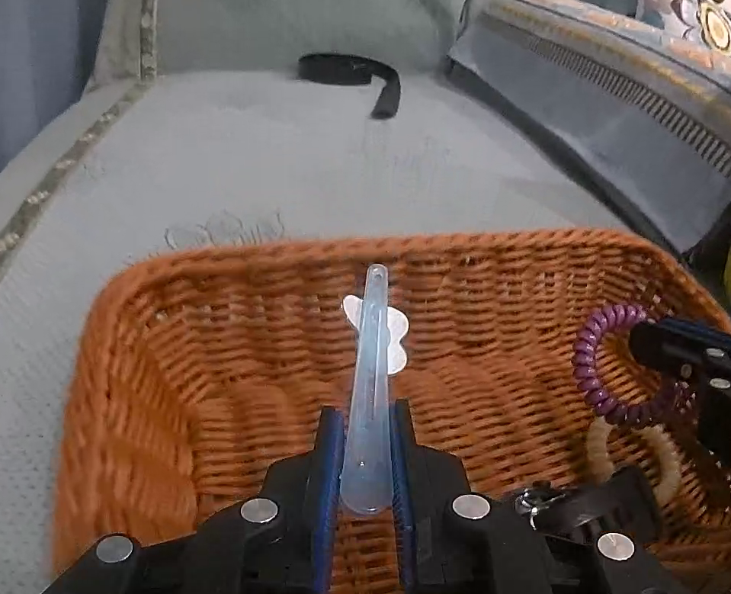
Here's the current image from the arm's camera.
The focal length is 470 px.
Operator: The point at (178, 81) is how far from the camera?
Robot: It's 740 millimetres away.
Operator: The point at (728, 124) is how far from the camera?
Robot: It's 349 millimetres away.
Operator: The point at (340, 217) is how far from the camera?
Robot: It's 353 millimetres away.
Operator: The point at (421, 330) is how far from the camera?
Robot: It's 220 millimetres away.
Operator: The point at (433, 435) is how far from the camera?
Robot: It's 188 millimetres away.
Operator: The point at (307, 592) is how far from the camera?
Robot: It's 62 millimetres away.
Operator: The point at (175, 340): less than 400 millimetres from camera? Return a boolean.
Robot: True
